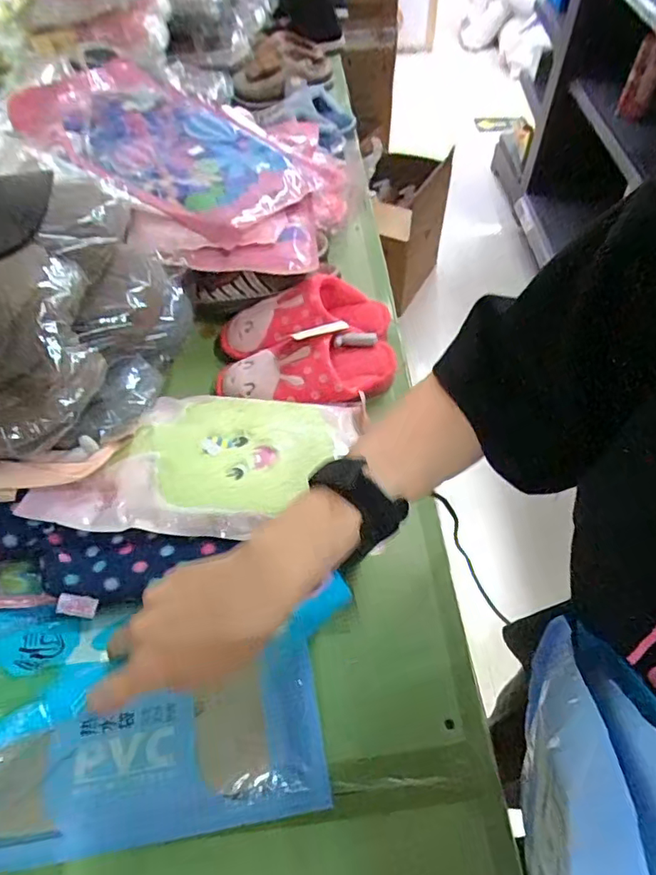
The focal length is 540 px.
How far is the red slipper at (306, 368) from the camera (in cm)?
60.9
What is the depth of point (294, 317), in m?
0.62
